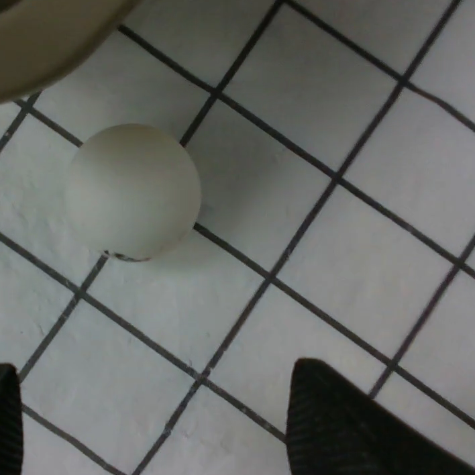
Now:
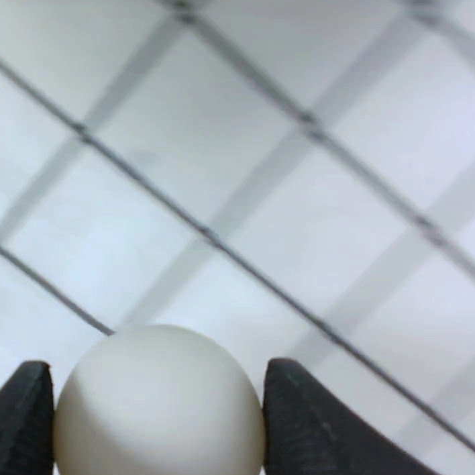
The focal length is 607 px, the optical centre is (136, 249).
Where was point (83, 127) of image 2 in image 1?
hidden
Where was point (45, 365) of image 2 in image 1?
on the gripper
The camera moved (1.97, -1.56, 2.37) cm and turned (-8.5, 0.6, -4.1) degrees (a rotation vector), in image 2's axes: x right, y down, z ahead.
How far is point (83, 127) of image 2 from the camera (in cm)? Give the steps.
In image 1: hidden, so can't triangulate
Depth ≈ 15.8 cm
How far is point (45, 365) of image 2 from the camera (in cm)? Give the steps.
In image 1: it moves with the camera, so can't triangulate
Depth ≈ 11.4 cm
